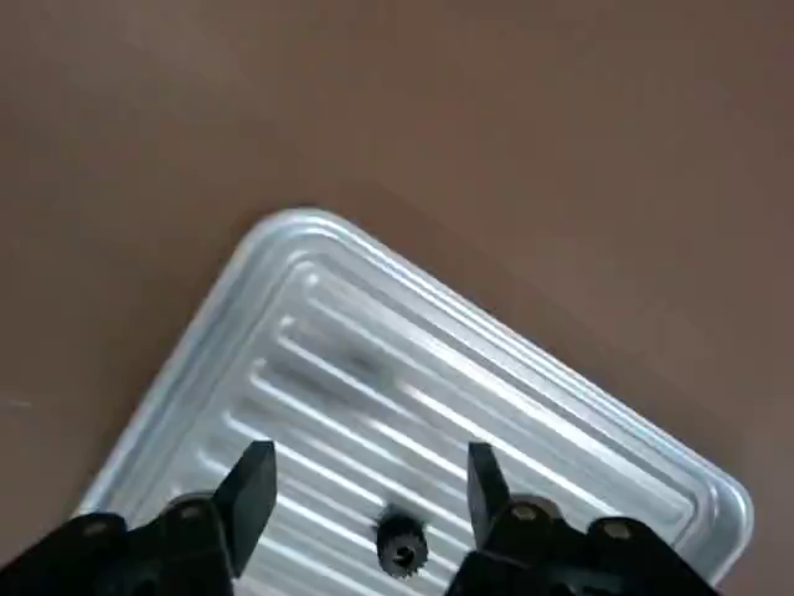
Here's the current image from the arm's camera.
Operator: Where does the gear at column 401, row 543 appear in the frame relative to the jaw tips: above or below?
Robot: Below
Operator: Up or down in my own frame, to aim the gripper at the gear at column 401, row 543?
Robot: Down
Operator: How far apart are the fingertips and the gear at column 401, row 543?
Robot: 6.7 cm
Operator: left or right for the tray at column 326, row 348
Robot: Left
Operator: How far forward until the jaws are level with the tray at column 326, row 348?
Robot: 4.3 cm
